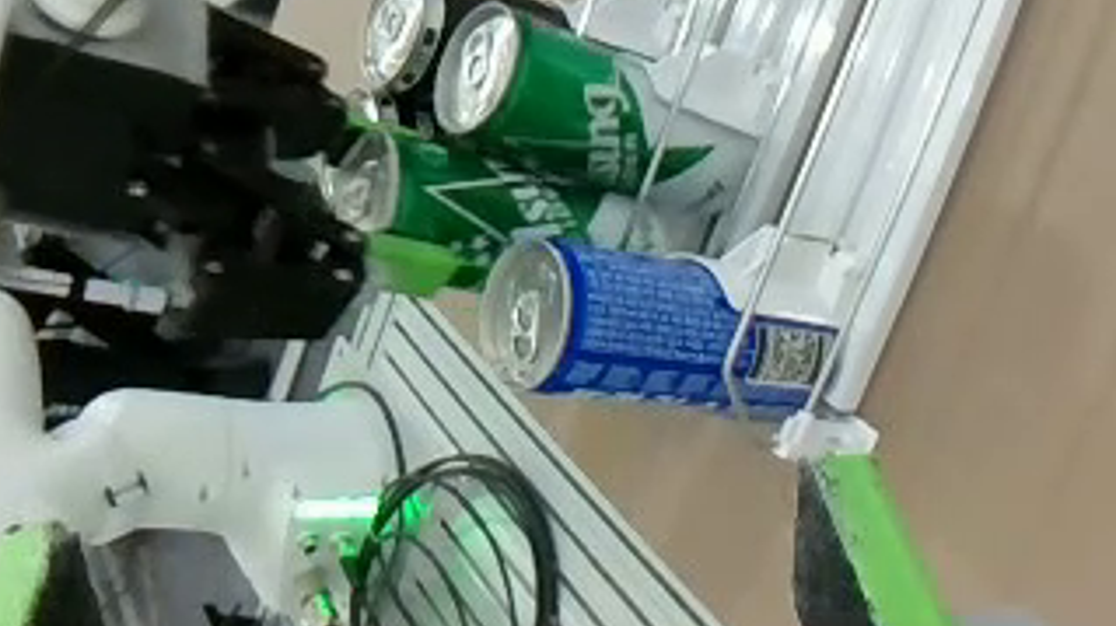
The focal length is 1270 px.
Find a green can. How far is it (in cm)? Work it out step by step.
Pixel: (537, 96)
Endpoints: (572, 176), (617, 54)
Size in the image = √((617 - 572)² + (176 - 54)²) = 130 px
Real size ≈ 5.1 cm
Depth = focal length × real size / size in the image = 1270 × 5.1 / 130 = 49.8 cm
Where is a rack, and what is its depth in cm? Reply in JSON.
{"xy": [823, 1], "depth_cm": 52.3}
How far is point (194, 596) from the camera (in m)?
1.307
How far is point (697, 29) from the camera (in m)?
0.585
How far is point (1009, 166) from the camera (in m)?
0.440
